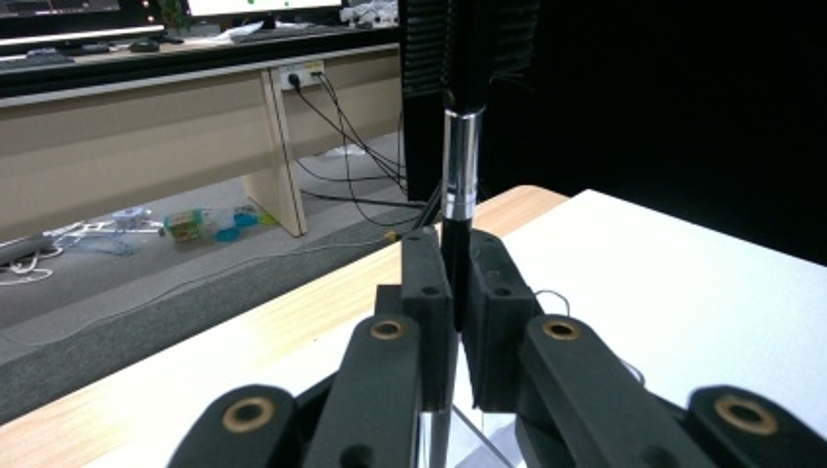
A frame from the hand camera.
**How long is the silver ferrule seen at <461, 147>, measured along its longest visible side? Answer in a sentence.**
The maximum extent of the silver ferrule seen at <461, 147> is roughly 22 millimeters.

